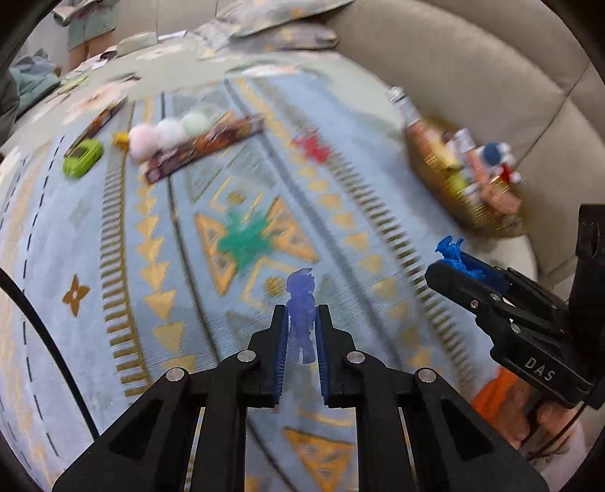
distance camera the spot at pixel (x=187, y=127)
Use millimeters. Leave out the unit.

240

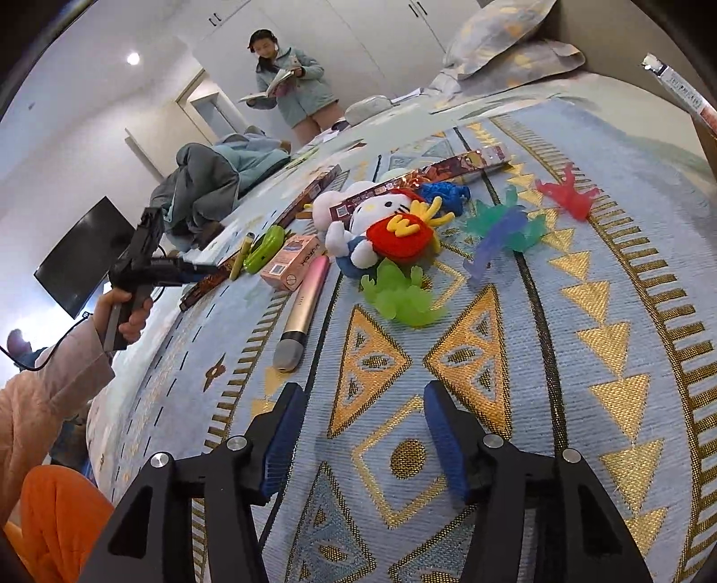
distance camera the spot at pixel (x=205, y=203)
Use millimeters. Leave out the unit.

855

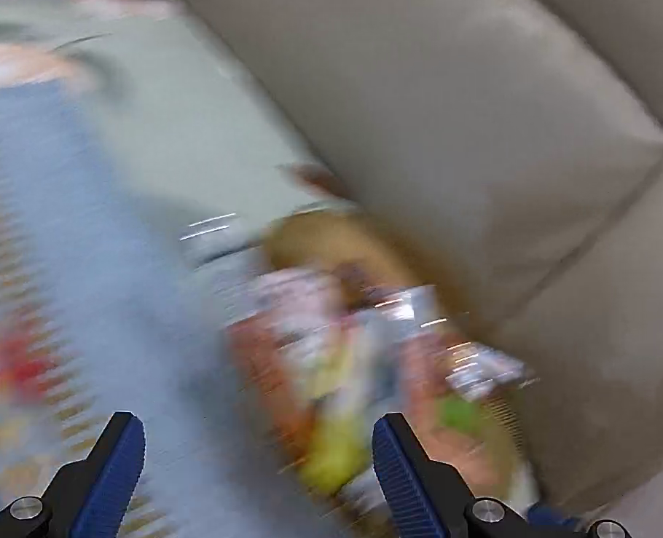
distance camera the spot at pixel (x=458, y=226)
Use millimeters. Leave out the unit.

466

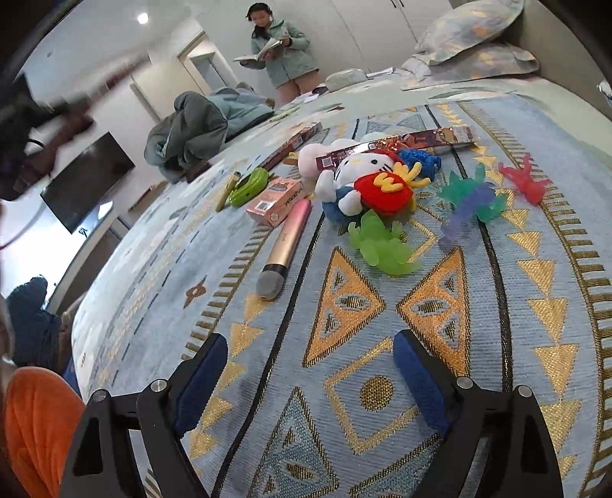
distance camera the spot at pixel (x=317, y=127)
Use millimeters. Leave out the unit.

391

